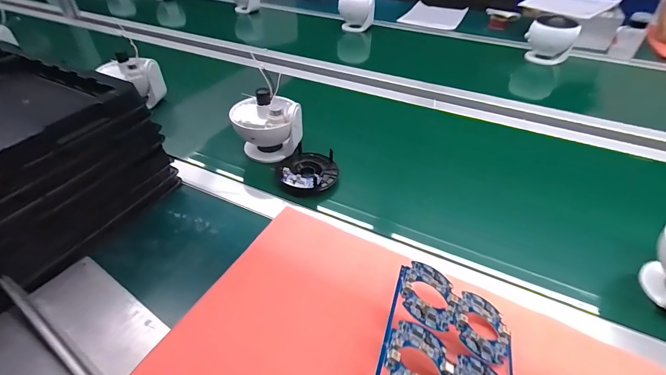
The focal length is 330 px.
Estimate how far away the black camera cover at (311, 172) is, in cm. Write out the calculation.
Edges: (275, 169), (339, 169)
Actual size ≈ 10.8 cm
Size in the image = 339 - 275 = 64 px
Distance from the camera = focal length · actual size / size in the image = 330 · 10.8 / 64 = 55.7 cm
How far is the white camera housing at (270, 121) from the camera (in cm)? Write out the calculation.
Edges: (265, 88), (265, 163)
Actual size ≈ 13.3 cm
Size in the image = 163 - 88 = 75 px
Distance from the camera = focal length · actual size / size in the image = 330 · 13.3 / 75 = 58.5 cm
